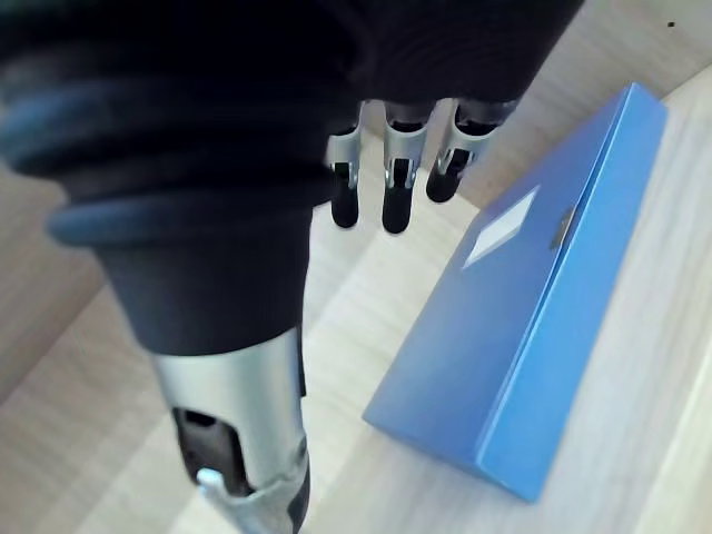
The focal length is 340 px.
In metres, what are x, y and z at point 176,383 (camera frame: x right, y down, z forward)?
(-0.032, 0.019, 0.062)

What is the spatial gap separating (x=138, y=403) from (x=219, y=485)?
401mm

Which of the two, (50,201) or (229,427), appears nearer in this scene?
(229,427)

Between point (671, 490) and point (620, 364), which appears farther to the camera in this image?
point (620, 364)

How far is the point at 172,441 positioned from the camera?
38.7cm

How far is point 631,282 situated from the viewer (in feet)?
0.633

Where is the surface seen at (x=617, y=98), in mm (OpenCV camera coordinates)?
(232, -156, 280)

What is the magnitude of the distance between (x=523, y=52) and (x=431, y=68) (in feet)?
0.069

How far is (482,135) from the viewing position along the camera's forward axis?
124 mm

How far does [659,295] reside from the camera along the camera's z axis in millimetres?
173

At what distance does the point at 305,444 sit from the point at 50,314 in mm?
395

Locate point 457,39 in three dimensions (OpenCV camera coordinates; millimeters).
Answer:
(21, -45, 61)

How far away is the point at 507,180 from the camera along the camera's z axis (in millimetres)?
425

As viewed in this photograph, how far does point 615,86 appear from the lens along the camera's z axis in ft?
0.929

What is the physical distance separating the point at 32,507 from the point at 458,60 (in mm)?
554

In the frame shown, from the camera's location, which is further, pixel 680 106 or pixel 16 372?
pixel 16 372

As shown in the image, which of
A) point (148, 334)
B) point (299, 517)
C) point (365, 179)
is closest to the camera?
point (148, 334)

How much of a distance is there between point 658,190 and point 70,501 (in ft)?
1.989

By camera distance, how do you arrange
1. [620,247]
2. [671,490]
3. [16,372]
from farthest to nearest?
1. [16,372]
2. [620,247]
3. [671,490]

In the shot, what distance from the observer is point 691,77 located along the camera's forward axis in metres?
0.248

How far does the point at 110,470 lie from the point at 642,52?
64.6 centimetres

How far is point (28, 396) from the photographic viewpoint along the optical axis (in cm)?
37.4

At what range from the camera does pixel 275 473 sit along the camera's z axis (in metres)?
0.070
